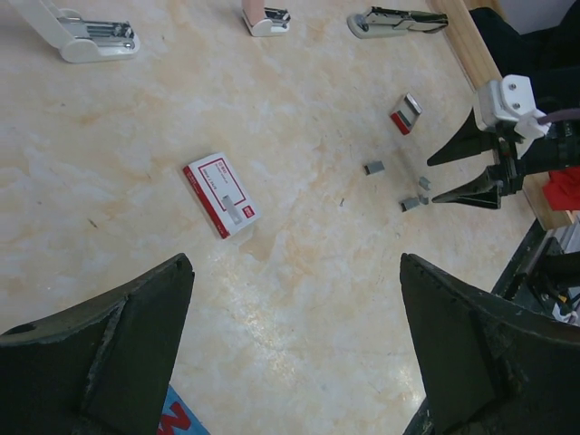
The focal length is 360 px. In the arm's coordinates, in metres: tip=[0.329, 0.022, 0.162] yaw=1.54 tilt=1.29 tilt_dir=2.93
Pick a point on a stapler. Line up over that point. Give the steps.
Stapler: pixel (83, 41)
Where the gripper would land: (195, 304)
Offset right in the image ≈ -0.110 m
Offset up in the image ≈ 0.177 m
Image right, in the arm's axes = (cos(yaw), sin(yaw)) = (cos(1.54), sin(1.54)) = (0.031, 1.000)
Image up, in the arm's axes = (-sin(yaw), cos(yaw)) = (-1.000, 0.031)
Move = offset right * image right + offset up * image up = -0.110 * (0.031, 1.000) + 0.177 * (-1.000, 0.031) = (-0.180, -0.105) m
Goal = tip + move = (0.329, 0.022) + (-0.180, -0.105) = (0.149, -0.083) m
Length of the move = sqrt((-0.180)^2 + (-0.105)^2) = 0.208 m
Lined up before moving (within 0.02 m)? 0.208 >= 0.02, so no
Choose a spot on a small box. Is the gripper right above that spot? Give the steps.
Small box: pixel (228, 204)
Where the gripper would land: (195, 304)
Offset right in the image ≈ 0.017 m
Offset up in the image ≈ 0.083 m
Image right, in the arm's axes = (cos(yaw), sin(yaw)) = (cos(1.54), sin(1.54)) = (0.031, 1.000)
Image up, in the arm's axes = (-sin(yaw), cos(yaw)) = (-1.000, 0.031)
Move = offset right * image right + offset up * image up = 0.017 * (0.031, 1.000) + 0.083 * (-1.000, 0.031) = (-0.082, 0.020) m
Goal = tip + move = (0.329, 0.022) + (-0.082, 0.020) = (0.247, 0.042) m
Length of the move = sqrt((-0.082)^2 + 0.020^2) = 0.084 m
Lined up (within 0.02 m)? 0.084 >= 0.02, so no
